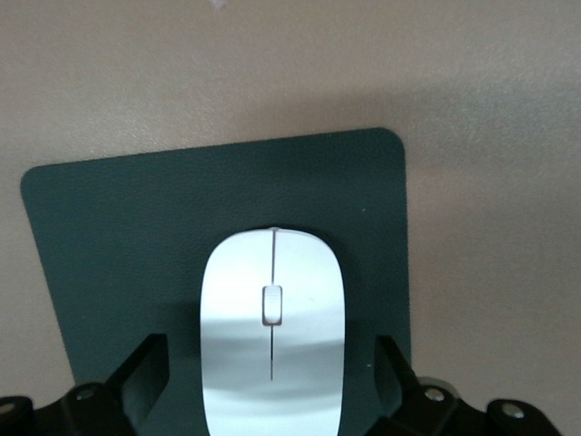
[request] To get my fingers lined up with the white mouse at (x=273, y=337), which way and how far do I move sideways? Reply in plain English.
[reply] Approximately 3 millimeters right.
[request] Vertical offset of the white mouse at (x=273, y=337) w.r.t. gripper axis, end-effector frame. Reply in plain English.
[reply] Move 20 millimeters up.
